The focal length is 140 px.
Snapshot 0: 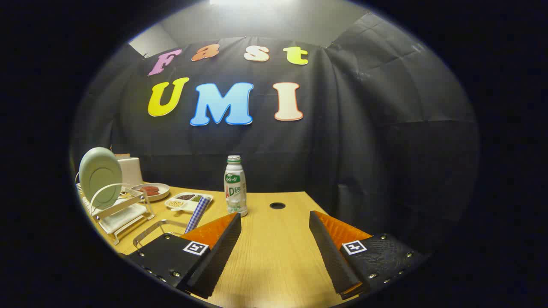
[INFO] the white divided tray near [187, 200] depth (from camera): 384 mm
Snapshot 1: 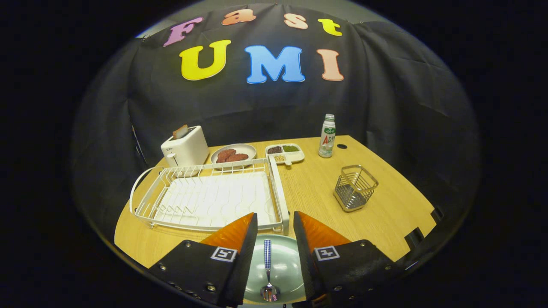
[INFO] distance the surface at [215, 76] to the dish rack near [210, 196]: 702 mm
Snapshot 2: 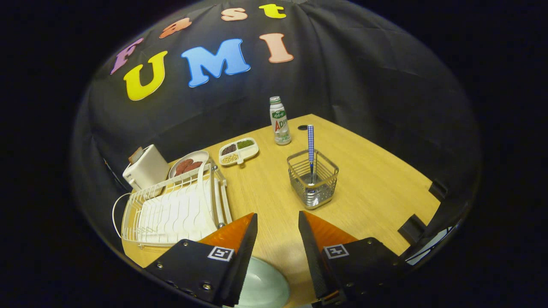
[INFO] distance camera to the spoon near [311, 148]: 262 mm
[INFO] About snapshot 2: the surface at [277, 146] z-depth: 530 mm
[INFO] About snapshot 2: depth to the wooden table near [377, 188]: 274 mm
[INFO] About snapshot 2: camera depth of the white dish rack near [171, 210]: 318 mm
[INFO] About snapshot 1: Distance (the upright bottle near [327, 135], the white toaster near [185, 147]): 532 mm
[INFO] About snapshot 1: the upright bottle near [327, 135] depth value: 515 mm
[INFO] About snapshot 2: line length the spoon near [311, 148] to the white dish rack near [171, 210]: 450 mm
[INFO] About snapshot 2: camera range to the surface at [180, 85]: 500 mm
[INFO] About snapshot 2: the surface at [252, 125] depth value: 799 mm
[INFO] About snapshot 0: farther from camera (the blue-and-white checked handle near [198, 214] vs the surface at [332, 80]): The surface at [332, 80]
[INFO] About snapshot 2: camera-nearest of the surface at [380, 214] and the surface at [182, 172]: The surface at [380, 214]
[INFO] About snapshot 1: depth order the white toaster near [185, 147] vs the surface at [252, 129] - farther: The surface at [252, 129]
